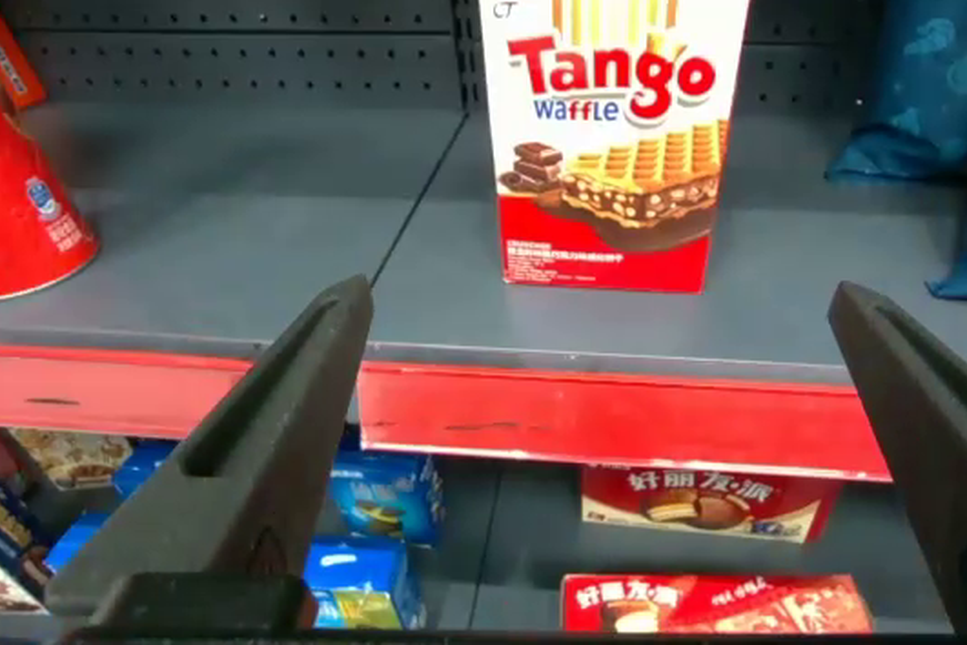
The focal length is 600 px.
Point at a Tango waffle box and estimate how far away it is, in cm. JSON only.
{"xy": [612, 61], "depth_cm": 24.8}
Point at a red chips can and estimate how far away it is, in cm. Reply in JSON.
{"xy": [39, 235], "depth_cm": 30.0}
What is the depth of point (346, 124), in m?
0.482
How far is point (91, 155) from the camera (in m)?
0.439
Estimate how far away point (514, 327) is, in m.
0.284
